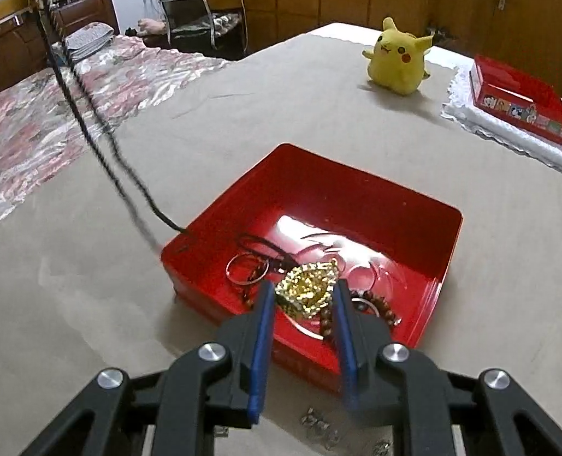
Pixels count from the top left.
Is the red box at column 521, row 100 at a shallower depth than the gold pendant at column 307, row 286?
no
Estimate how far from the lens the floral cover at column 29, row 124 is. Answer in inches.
~54.0 inches
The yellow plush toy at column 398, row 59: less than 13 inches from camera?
no
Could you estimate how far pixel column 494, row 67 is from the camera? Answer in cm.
~66.6 centimeters
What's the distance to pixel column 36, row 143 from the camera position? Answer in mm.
~1246 millimeters
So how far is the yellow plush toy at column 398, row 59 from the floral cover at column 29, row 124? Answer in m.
~1.803 meters
